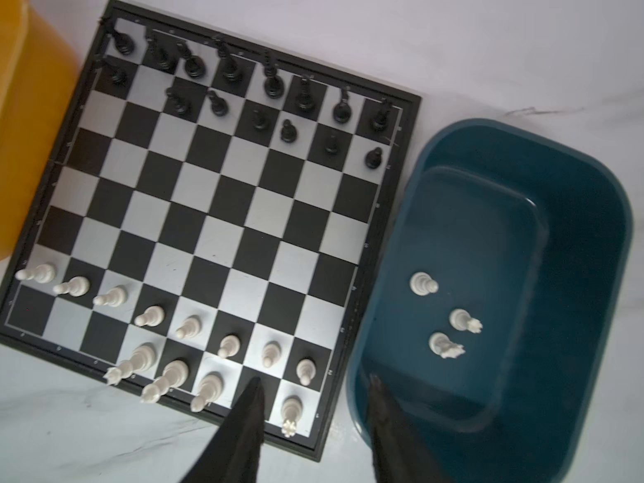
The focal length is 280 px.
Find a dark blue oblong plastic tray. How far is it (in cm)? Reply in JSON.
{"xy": [515, 219], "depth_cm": 26.5}
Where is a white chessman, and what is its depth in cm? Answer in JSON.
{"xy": [140, 362], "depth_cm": 23.1}
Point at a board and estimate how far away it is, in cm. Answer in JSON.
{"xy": [234, 224], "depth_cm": 25.2}
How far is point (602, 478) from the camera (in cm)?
25.1
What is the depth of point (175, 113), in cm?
26.1
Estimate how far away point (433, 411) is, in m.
0.252
